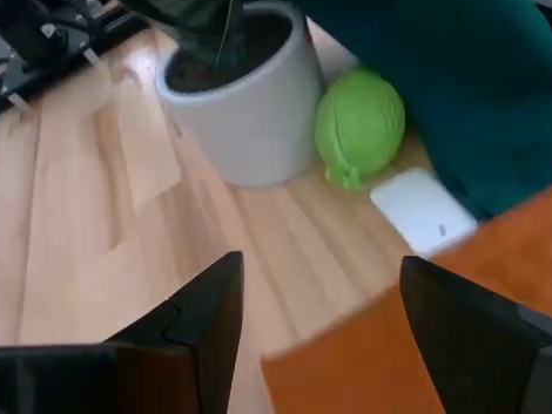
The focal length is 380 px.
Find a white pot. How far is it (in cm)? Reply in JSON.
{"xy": [240, 97], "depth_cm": 19.9}
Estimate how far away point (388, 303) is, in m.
0.179
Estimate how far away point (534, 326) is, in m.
0.066
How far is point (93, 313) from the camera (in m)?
0.242
